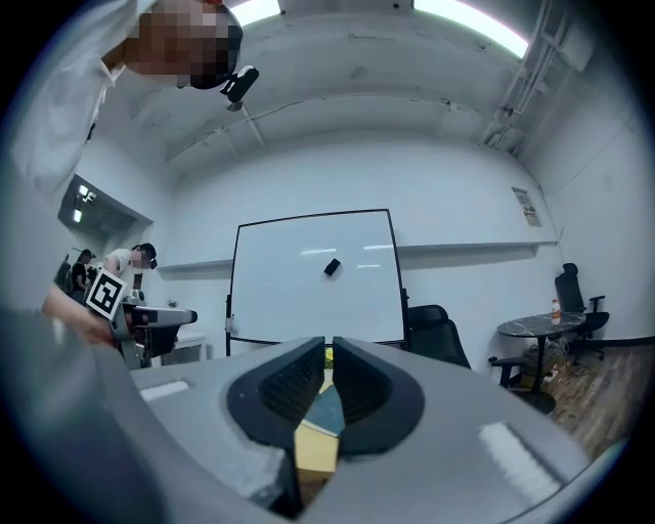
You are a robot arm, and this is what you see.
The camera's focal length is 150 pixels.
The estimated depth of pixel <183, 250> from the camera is 145.7 cm.
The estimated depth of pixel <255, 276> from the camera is 105.5 cm.
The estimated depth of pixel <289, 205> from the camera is 138.9 cm.
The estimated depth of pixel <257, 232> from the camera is 115.3 cm.
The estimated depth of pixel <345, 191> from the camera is 134.9 cm.
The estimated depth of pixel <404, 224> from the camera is 118.0 cm.
